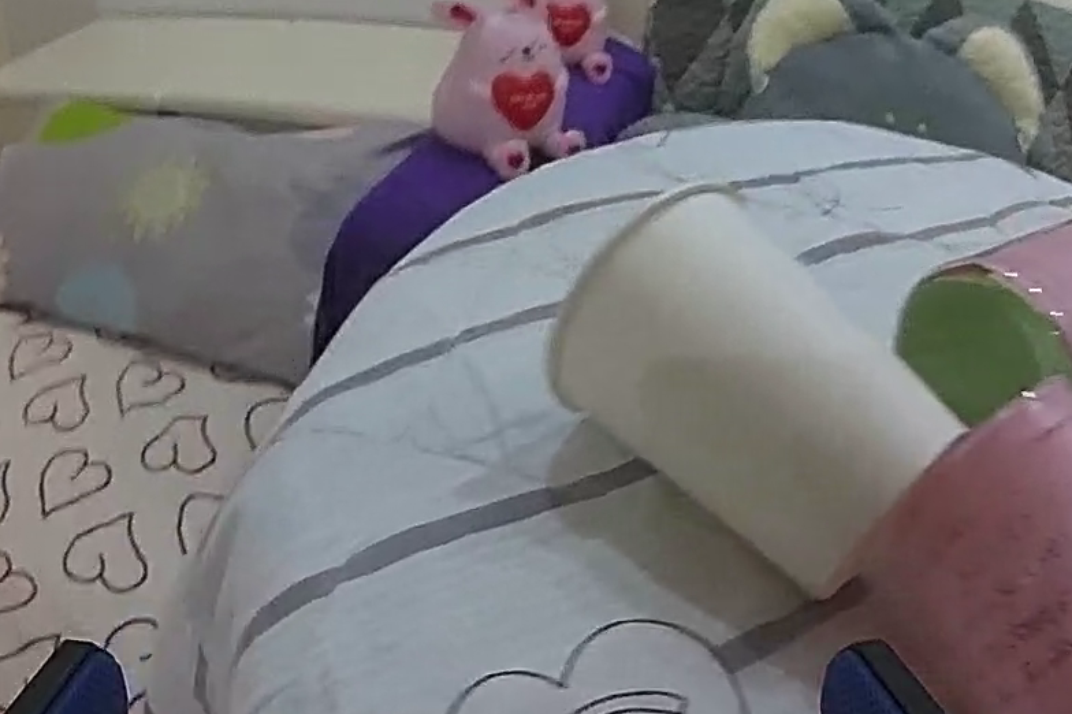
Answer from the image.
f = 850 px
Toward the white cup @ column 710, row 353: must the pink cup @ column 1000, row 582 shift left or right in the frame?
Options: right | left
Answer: left
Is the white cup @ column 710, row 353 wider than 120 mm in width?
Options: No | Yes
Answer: No
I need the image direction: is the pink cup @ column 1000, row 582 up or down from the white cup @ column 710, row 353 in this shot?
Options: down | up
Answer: down
